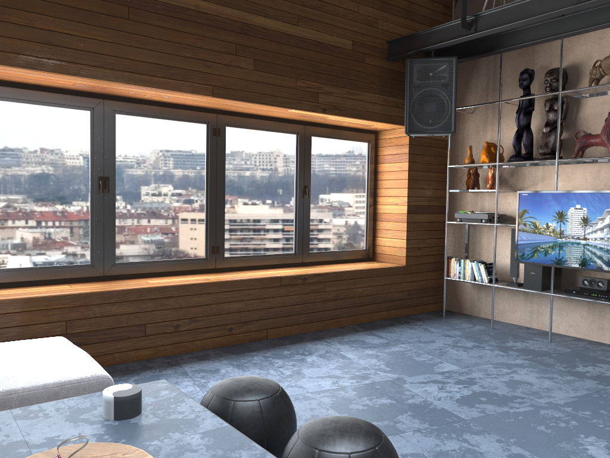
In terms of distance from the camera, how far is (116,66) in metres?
3.61

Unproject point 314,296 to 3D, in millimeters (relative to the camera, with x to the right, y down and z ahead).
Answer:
(89, 620, 4764)

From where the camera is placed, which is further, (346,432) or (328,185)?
(328,185)

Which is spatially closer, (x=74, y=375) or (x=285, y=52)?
(x=74, y=375)

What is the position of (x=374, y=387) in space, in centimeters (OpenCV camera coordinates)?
(44, 101, 335)

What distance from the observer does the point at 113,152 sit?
4.08 metres

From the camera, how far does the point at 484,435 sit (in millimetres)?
2684

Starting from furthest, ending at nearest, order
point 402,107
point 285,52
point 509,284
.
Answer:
point 402,107 → point 509,284 → point 285,52

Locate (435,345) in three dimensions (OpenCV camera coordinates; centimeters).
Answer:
(108, 97, 437)

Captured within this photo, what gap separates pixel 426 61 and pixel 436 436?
11.0 ft

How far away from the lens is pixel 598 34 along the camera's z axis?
4.55 metres

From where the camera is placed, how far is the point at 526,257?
4.59 meters

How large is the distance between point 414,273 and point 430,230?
1.69 feet

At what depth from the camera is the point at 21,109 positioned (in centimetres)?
369

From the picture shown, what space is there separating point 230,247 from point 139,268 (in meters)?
0.85

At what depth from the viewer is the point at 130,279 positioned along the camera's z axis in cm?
415

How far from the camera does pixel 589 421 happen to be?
2880 mm

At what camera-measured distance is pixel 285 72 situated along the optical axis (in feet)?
14.6

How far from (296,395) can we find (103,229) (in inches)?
78.6

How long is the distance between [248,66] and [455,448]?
3.13 meters

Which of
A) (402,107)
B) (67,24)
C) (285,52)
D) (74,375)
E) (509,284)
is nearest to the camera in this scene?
(74,375)

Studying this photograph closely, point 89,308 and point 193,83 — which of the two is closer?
point 89,308

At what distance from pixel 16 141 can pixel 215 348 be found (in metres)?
2.09
